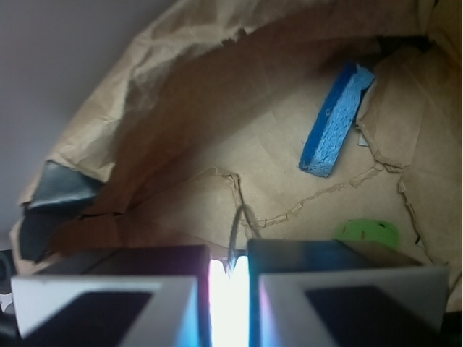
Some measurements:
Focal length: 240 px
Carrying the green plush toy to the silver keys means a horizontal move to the left in the frame.
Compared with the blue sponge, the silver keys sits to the left in the photo.
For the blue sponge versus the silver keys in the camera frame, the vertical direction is up.
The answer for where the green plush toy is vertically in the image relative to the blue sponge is down.
